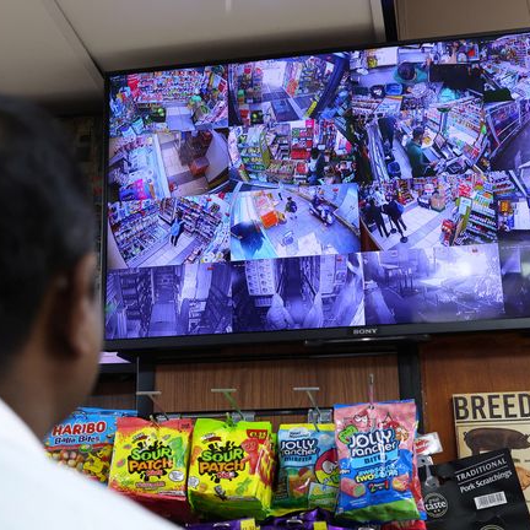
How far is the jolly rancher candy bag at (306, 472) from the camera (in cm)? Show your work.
Endpoints: (306, 423), (306, 508)
True size ≈ 26.8 cm
Apparent size = 508 - 423 = 85 px
Focal length ≈ 930 px
Depth = focal length * true size / apparent size = 930 * 26.8 / 85 = 293.2 cm
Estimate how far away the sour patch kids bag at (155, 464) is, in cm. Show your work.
Endpoints: (176, 418), (176, 522)
True size ≈ 33.0 cm
Apparent size = 522 - 418 = 104 px
Depth = focal length * true size / apparent size = 930 * 33.0 / 104 = 295.1 cm
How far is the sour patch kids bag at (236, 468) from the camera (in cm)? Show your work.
Endpoints: (231, 421), (231, 519)
True size ≈ 30.2 cm
Apparent size = 519 - 421 = 98 px
Depth = focal length * true size / apparent size = 930 * 30.2 / 98 = 286.6 cm
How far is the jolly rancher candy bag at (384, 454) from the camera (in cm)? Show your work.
Endpoints: (380, 402), (380, 523)
True size ≈ 35.7 cm
Apparent size = 523 - 402 = 121 px
Depth = focal length * true size / apparent size = 930 * 35.7 / 121 = 274.4 cm
